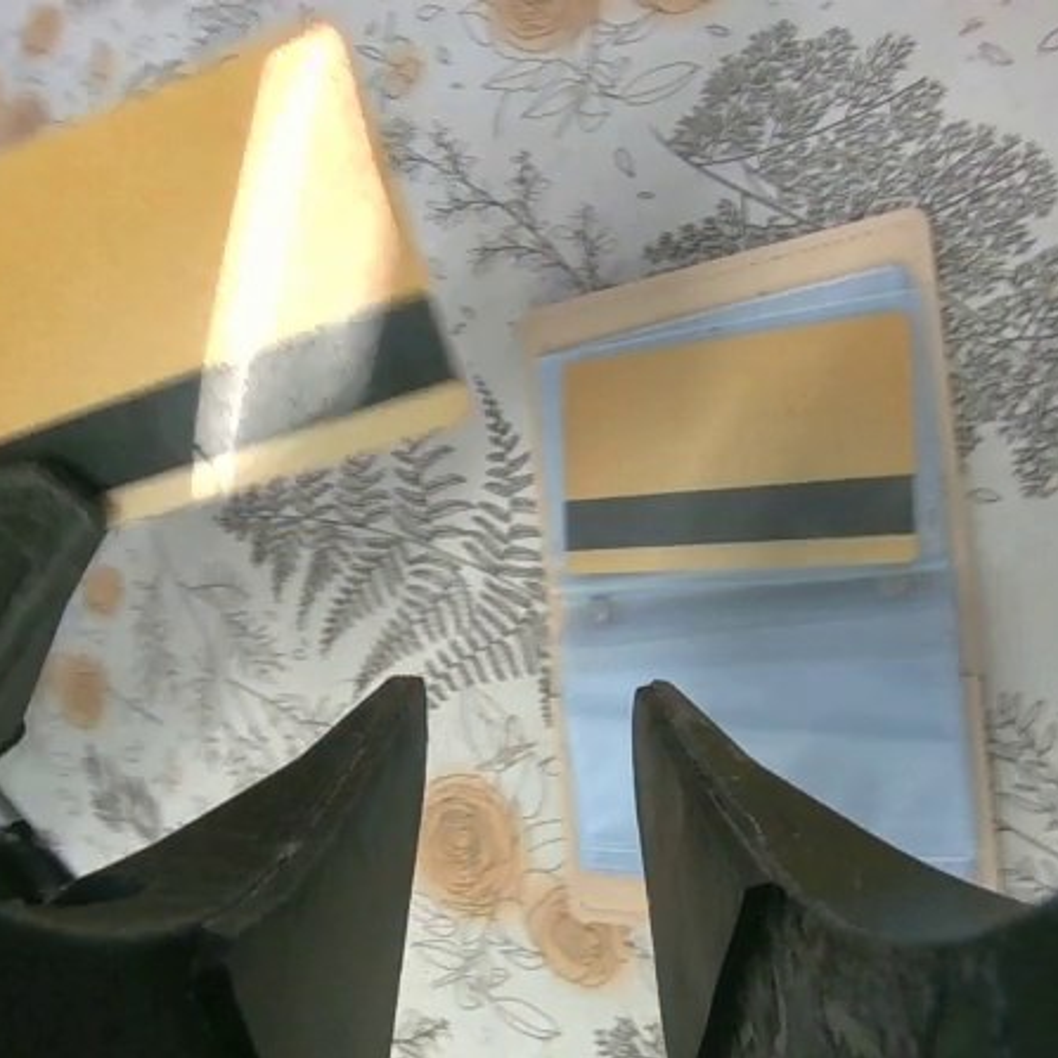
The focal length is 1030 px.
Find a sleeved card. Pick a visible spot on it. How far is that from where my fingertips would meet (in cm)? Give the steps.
Where the fingertips would meet: pixel (527, 706), depth ≈ 14.9 cm
Sleeved card: pixel (737, 436), depth ≈ 23.9 cm
Ahead = object depth - fingertip depth = 23.9 - 14.9 = 9.0 cm
Right of the fingertips ≈ 4.9 cm
Down from the fingertips ≈ -5.2 cm
Total distance = √(ahead² + right² + down²) = √(9.0² + 4.9² + (-5.2)²) = 11.5 cm
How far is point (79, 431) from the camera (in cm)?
15.2
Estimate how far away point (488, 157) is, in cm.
28.5
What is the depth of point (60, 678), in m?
0.382
